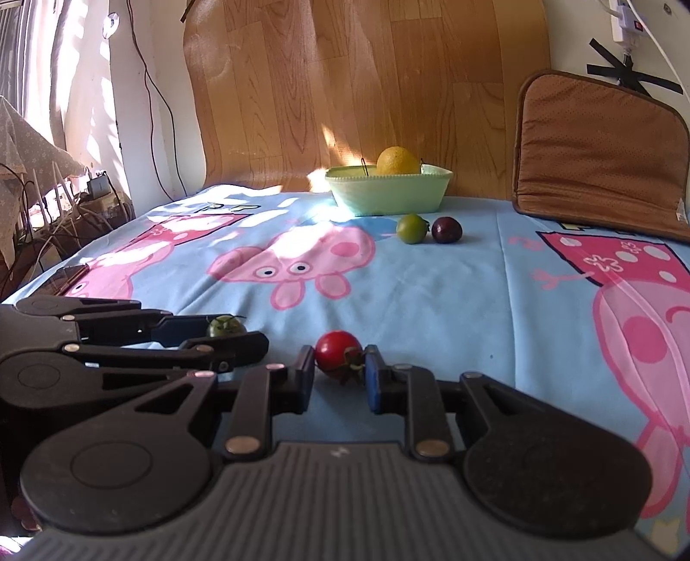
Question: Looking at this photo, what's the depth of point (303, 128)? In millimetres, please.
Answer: 601 millimetres

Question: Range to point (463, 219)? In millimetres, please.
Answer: 373 millimetres

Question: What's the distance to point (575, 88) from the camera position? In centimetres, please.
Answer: 34.5 centimetres

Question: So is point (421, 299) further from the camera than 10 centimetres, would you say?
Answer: Yep

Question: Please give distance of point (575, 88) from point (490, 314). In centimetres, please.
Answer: 46.4 centimetres

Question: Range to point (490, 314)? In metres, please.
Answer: 0.193 metres

